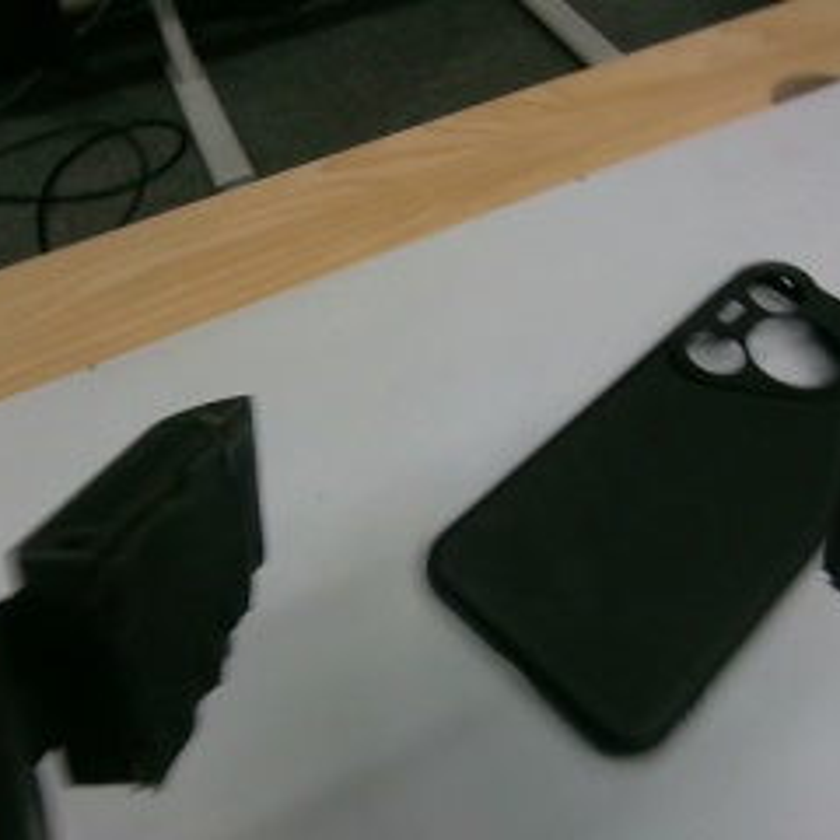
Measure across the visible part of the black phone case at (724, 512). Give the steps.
Physical size ~ 7.4 cm
Opposite edges: (604, 395), (792, 578)
Size in pixels = sqrt((792 - 604)**2 + (578 - 395)**2) = 262 px
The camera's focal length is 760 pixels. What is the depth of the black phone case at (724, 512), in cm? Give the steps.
Distance = focal length * physical size / size in pixels = 760 * 7.4 / 262 = 21.5 cm
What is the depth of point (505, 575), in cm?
20.1
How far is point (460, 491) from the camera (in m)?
0.227
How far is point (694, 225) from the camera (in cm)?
29.2
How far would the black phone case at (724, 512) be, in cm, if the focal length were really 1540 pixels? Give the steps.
Distance = focal length * physical size / size in pixels = 1540 * 7.4 / 262 = 43.5 cm
